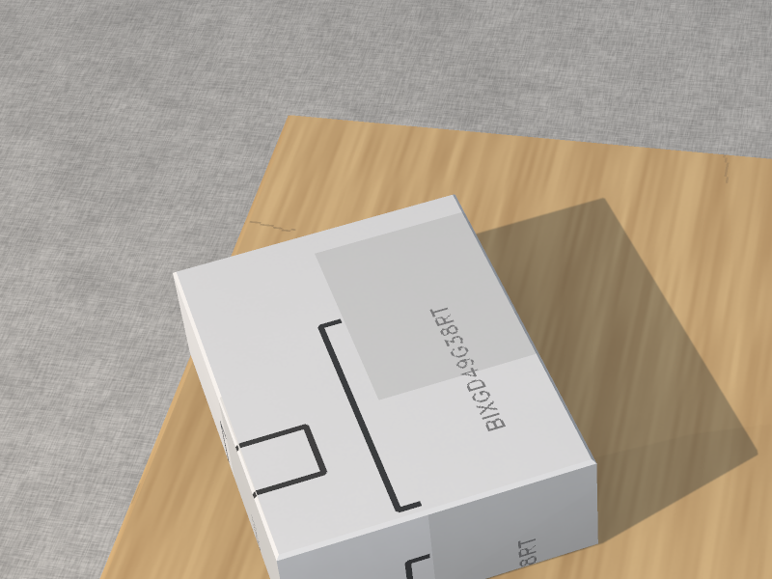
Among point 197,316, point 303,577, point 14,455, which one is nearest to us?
point 303,577

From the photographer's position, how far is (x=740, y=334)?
49.7 centimetres

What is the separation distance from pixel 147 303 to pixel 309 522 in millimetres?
1397

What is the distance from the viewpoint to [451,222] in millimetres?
490

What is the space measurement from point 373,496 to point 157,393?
131.7cm

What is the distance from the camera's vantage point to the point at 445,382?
1.491ft

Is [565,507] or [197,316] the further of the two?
[197,316]

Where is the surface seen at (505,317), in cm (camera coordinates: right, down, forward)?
(2.7, 0.6, 46.7)

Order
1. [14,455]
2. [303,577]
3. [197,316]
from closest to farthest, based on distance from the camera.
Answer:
1. [303,577]
2. [197,316]
3. [14,455]

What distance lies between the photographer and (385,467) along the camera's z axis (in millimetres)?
439

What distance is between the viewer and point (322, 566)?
431mm

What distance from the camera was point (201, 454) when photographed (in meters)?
0.484

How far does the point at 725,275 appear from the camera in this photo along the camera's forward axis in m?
0.511

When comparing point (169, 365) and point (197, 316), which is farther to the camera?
point (169, 365)

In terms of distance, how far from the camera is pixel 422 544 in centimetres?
43.6

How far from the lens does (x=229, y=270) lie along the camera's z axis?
0.485 metres

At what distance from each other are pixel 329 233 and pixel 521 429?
0.253 feet

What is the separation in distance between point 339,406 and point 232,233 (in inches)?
56.06

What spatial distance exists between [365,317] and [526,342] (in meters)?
0.037

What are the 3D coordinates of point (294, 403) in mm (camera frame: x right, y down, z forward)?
(-20, 25, 454)

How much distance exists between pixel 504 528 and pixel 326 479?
3.9 cm

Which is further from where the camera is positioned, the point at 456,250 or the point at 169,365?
the point at 169,365

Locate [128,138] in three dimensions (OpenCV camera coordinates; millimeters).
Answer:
(-243, -143, 1973)
